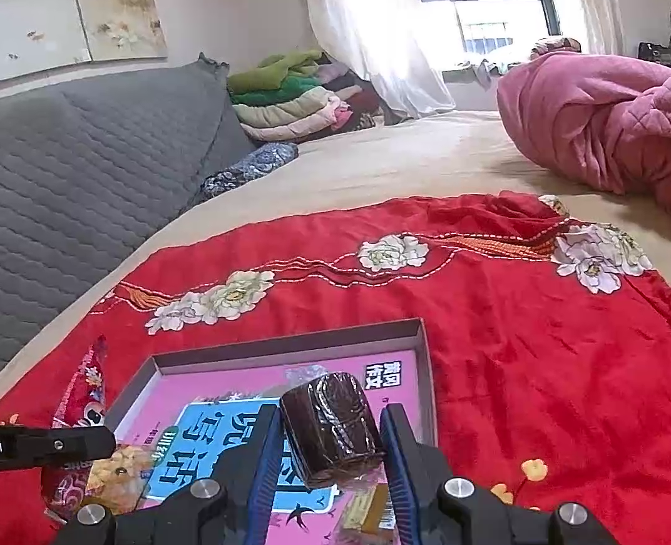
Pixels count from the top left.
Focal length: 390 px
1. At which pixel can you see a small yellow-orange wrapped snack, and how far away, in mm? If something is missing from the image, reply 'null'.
<367, 515>, 178 mm
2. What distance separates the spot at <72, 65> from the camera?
1048 mm
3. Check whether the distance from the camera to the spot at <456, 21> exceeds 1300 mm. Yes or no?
Yes
